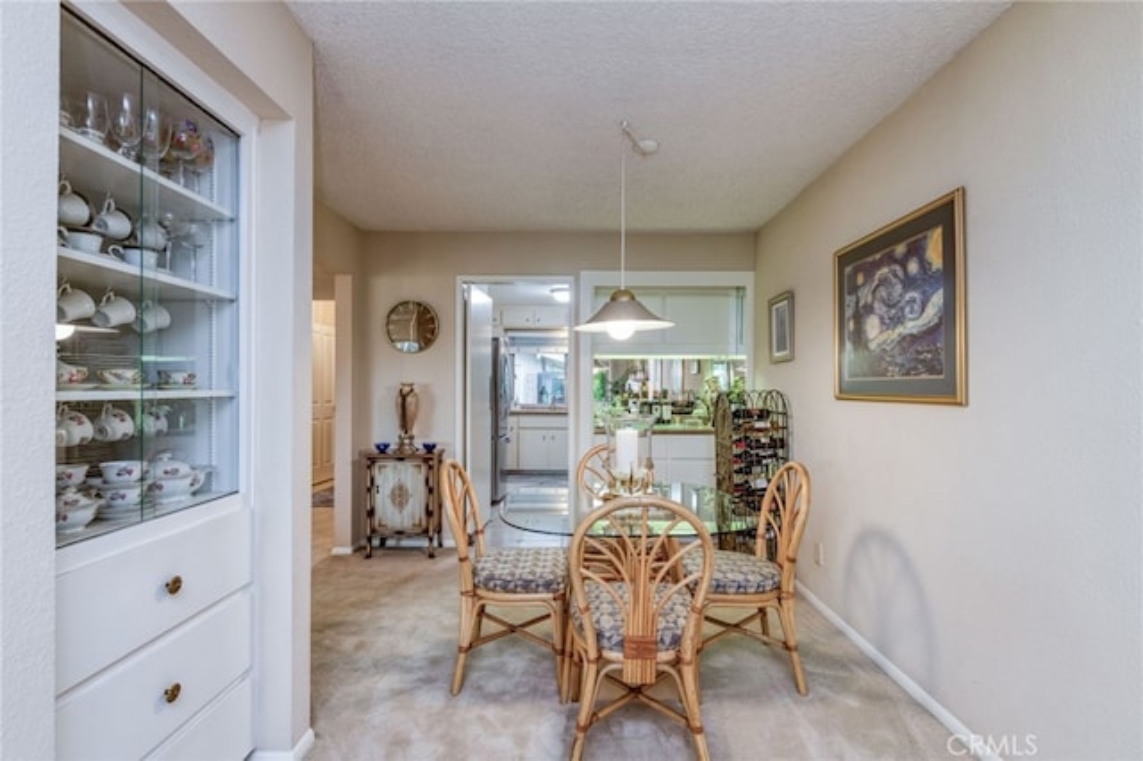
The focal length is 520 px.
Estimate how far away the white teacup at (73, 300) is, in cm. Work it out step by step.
Endpoints: (69, 283), (69, 323)
True size: about 9.8 cm
Apparent size = 323 - 283 = 40 px
Distance = focal length * true size / apparent size = 520 * 9.8 / 40 = 127.4 cm
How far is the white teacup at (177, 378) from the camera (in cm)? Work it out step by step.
Endpoints: (158, 378), (197, 378)
True size: about 11.9 cm
Apparent size = 197 - 158 = 39 px
Distance = focal length * true size / apparent size = 520 * 11.9 / 39 = 158.7 cm
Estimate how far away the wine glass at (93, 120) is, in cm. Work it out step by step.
Endpoints: (91, 91), (92, 140)
True size: about 12.0 cm
Apparent size = sqrt((92 - 91)^2 + (140 - 91)^2) = 49 px
Distance = focal length * true size / apparent size = 520 * 12.0 / 49 = 127.3 cm
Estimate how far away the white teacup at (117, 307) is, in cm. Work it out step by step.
Endpoints: (92, 317), (137, 317)
True size: about 11.9 cm
Apparent size = 137 - 92 = 45 px
Distance = focal length * true size / apparent size = 520 * 11.9 / 45 = 137.5 cm
